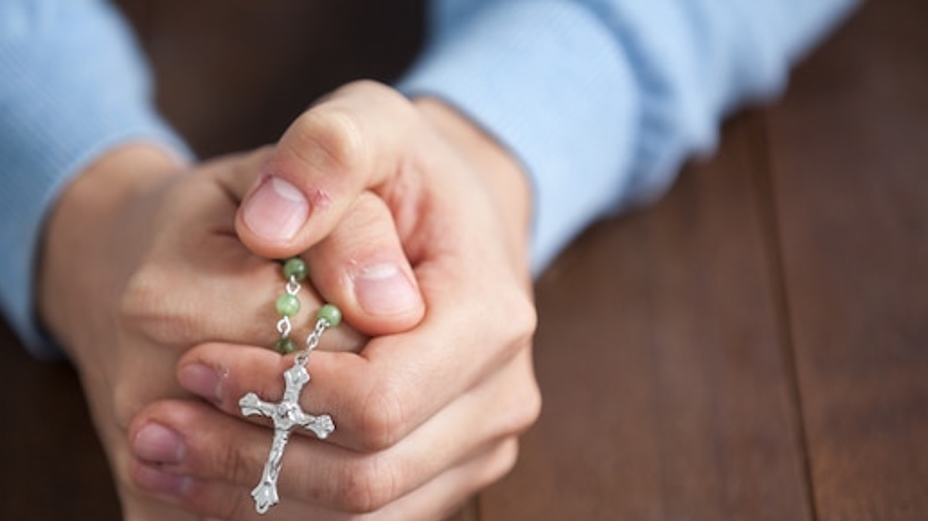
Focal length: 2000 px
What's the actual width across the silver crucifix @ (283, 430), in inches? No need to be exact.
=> 1
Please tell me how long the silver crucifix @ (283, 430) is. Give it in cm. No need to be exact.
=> 4
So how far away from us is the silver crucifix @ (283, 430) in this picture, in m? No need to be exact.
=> 0.50
